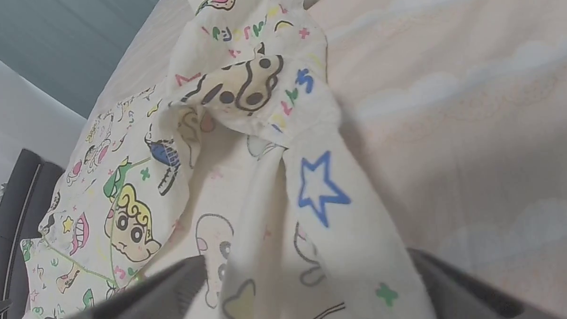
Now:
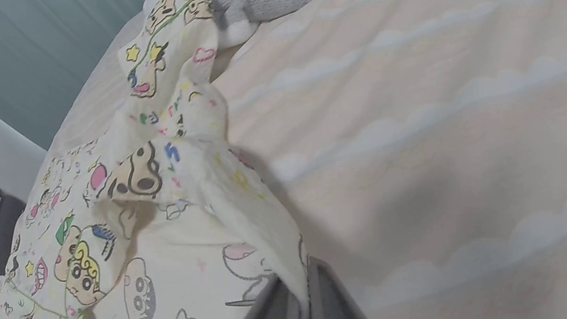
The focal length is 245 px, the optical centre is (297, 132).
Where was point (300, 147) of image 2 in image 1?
[446, 66]
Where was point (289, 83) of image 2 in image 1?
[410, 7]
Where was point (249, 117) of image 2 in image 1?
[367, 40]
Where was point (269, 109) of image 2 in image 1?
[392, 31]
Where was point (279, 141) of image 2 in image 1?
[414, 61]
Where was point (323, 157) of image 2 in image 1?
[479, 75]
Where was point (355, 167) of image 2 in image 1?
[519, 84]
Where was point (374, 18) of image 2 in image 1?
out of view
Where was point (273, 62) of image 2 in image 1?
out of view
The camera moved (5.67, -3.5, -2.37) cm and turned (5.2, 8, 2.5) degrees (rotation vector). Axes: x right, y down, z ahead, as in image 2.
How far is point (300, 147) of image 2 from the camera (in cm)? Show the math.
In image 1: (446, 66)
Lens distortion: too large to triangulate
Estimated depth: about 14.7 cm
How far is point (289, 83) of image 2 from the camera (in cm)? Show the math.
In image 1: (410, 7)
Lens distortion: too large to triangulate
Estimated depth: about 18.4 cm
